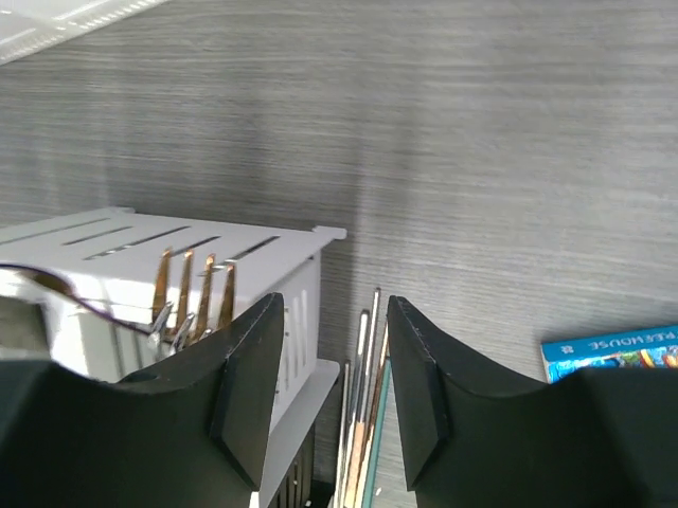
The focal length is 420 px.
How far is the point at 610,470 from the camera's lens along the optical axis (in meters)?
0.033

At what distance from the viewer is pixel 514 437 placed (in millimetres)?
49

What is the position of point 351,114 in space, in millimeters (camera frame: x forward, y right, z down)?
(252, 6, -85)

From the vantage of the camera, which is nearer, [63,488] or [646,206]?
[63,488]

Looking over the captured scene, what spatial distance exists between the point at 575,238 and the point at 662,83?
3.41 inches

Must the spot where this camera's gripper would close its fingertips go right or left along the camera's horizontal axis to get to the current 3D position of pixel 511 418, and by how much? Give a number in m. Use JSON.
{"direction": "right", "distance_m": 0.022}

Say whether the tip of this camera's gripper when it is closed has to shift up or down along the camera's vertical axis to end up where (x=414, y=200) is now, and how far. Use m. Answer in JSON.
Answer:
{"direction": "up", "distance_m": 0.051}

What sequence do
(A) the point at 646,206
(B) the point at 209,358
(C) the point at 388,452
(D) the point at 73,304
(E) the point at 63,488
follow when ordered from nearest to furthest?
1. (E) the point at 63,488
2. (B) the point at 209,358
3. (D) the point at 73,304
4. (A) the point at 646,206
5. (C) the point at 388,452

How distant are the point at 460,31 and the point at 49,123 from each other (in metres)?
0.306

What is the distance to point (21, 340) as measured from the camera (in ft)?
0.632

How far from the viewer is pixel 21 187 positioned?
34.3 cm

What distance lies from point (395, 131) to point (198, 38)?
0.470 feet

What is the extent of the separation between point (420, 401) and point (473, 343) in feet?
0.630

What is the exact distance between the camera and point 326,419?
315 mm

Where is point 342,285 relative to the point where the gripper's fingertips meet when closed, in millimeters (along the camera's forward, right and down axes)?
(133, 4, 3)

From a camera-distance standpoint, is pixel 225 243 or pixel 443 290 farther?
pixel 443 290

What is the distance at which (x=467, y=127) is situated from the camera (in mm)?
236

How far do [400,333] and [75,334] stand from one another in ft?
0.510

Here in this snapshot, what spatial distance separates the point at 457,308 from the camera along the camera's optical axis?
264mm

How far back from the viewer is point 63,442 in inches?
1.50

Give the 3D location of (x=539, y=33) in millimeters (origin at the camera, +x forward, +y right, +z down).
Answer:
(215, 104, -115)

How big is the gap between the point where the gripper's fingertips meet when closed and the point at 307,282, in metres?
0.100

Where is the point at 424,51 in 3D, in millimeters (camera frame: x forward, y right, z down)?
(232, 47, -114)

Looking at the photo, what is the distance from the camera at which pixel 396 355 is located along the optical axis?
125mm

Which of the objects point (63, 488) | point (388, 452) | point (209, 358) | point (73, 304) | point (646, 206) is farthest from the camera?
point (388, 452)

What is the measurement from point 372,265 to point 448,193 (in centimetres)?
6.7

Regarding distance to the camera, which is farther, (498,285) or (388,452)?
(388,452)
